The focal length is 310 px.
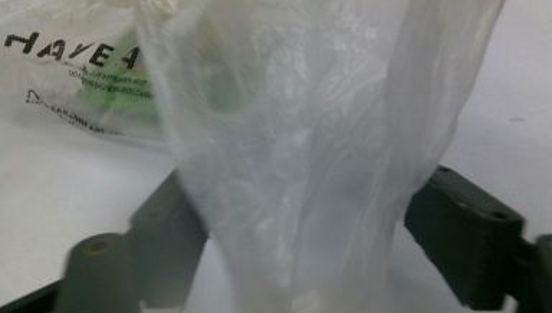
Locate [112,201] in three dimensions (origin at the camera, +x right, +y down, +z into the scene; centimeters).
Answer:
(-8.5, 2.4, 16.3)

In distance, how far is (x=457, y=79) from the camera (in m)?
0.157

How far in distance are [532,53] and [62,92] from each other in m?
0.272

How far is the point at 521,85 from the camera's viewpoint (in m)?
0.156

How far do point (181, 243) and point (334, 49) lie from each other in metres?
0.115

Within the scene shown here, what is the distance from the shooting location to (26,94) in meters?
0.206

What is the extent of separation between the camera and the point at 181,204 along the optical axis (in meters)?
0.075

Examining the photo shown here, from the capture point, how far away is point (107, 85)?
0.594 feet

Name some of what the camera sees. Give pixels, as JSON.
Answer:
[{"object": "bag", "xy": [301, 167]}]

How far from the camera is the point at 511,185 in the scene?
130 millimetres

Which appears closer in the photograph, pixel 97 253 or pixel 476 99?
pixel 97 253

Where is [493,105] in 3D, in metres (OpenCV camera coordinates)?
(0.109, -0.025, 0.153)

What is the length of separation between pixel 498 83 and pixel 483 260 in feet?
0.434

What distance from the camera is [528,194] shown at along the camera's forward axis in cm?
12.6

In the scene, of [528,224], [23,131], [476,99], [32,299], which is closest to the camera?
[32,299]

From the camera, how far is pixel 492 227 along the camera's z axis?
6.5 cm

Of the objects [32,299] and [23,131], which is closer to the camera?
[32,299]

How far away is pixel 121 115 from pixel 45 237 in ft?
0.243
